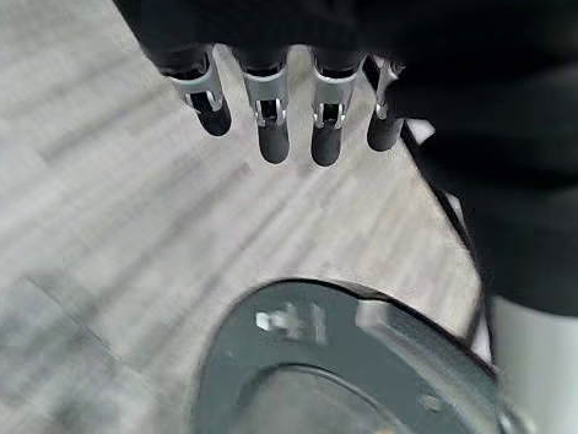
Question: Pixel x=1, y=82: less than 0.24 meters from camera? (yes/no)
Answer: No.

Question: what depth is pixel x=34, y=112 at
Use meters.
Answer: 0.548

Question: Depth reading at pixel x=369, y=234, in meters?
Answer: 0.977

